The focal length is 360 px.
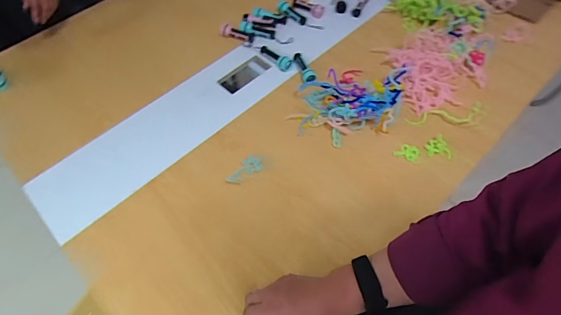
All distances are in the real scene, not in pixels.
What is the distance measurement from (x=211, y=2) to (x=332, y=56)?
21.40 inches

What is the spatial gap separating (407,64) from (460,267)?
2.356 ft

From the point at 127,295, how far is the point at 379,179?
22.39 inches

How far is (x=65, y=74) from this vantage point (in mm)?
1181

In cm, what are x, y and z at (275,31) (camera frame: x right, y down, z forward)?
(-1.6, -37.8, 107.6)

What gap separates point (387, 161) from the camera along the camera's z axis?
33.00 inches

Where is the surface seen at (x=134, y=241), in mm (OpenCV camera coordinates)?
(-296, 171, 727)

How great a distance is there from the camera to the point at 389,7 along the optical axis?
45.62 inches

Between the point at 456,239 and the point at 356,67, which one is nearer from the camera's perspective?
the point at 456,239

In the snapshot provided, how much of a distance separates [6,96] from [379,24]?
3.570 feet

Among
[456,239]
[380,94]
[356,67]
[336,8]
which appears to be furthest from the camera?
[336,8]

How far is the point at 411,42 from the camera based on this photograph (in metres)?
1.09

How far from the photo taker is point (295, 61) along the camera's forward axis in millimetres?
984

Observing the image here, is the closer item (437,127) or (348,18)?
(437,127)

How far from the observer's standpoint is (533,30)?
116.6 cm

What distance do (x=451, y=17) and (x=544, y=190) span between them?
0.91 metres

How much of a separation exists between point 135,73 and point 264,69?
0.56 metres

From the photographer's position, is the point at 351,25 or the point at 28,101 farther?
the point at 351,25

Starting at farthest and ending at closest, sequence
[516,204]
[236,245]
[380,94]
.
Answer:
1. [380,94]
2. [236,245]
3. [516,204]

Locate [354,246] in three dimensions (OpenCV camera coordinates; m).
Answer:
(0.152, 0.183, 0.737)

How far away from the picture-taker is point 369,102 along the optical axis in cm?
83.4

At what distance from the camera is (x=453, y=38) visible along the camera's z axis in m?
1.06

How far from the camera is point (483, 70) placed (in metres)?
1.01
